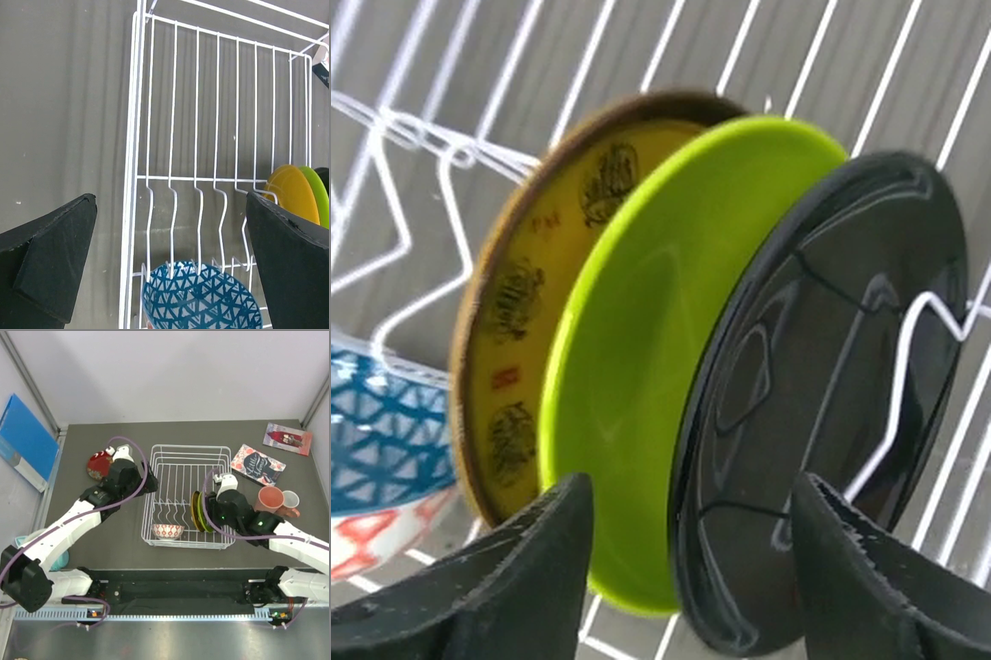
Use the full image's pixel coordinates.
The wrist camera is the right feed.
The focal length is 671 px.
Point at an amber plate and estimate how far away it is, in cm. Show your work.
Position in the image: (512, 348)
Edges: (457, 466), (660, 93)
Apparent span = √((660 − 457)² + (466 − 93)²) = 425 px
True span ≈ 10.4 cm
Depth = focal length × true span ÷ apparent span = 671 × 10.4 ÷ 425 = 16.4 cm
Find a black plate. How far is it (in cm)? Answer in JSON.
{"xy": [819, 357], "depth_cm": 18.2}
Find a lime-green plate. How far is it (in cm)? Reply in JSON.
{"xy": [648, 357], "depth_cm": 17.1}
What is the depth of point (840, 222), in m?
0.165
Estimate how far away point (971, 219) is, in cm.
26.3
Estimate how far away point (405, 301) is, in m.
0.304
